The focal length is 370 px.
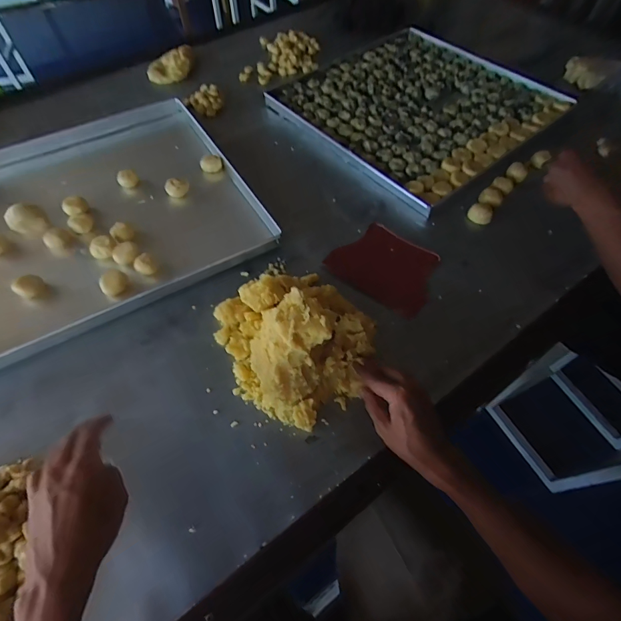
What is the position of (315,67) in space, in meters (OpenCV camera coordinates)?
(0.013, -0.622, 0.957)

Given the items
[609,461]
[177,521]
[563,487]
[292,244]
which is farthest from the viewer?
[609,461]

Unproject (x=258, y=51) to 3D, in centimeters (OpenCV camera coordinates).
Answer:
(-13.7, -68.6, 99.2)

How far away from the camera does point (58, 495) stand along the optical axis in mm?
325

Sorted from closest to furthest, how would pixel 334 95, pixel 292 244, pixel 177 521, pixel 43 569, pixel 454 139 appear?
pixel 43 569 → pixel 177 521 → pixel 292 244 → pixel 454 139 → pixel 334 95

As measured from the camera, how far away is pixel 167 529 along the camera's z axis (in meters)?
0.437

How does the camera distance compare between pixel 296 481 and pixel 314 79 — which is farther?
pixel 314 79

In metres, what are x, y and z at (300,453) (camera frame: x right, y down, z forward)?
(-0.013, 0.181, 0.473)

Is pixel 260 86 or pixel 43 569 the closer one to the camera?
pixel 43 569

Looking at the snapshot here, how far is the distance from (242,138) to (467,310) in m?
0.578

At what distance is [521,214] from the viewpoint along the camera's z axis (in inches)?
28.95

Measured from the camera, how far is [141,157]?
78.6 cm

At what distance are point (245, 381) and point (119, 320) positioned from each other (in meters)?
0.212

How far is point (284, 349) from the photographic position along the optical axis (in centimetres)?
44.7

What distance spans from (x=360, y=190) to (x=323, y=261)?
192 mm

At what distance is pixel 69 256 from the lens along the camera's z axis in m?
0.630

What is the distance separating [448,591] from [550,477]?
31.68 inches

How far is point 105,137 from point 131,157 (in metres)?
0.089

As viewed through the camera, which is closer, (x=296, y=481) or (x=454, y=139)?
(x=296, y=481)

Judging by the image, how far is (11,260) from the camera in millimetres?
626

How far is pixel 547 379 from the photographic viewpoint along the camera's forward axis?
1250 mm

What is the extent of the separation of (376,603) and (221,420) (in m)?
0.313

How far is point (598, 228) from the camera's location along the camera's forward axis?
1.829 feet
